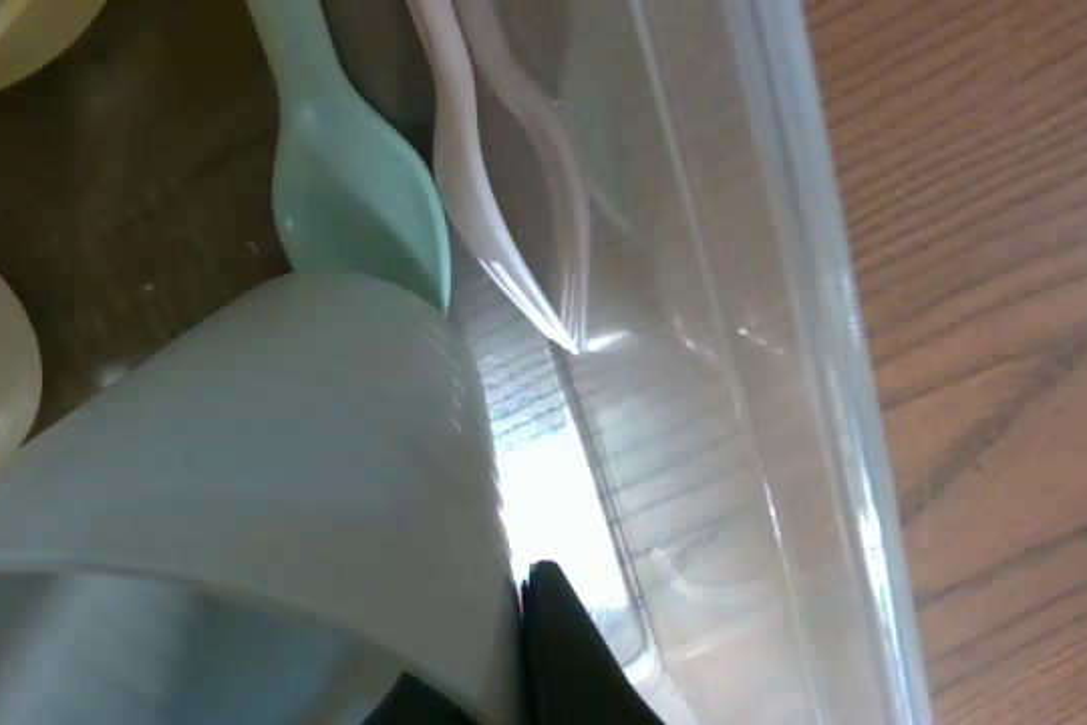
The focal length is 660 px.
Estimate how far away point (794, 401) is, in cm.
16.5
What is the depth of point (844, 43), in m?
0.146
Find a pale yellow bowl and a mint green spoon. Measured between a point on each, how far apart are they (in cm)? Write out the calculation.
Pale yellow bowl: at (17, 37), depth ≈ 10.6 cm
Mint green spoon: at (357, 198), depth ≈ 13.3 cm
Difference across the image ≈ 5.4 cm
Depth difference = 13.3 - 10.6 = 2.7 cm
Total distance = sqrt(difference across the image^2 + depth difference^2) = sqrt(5.4^2 + 2.7^2) = 6.0 cm
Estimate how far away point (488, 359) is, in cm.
15.2
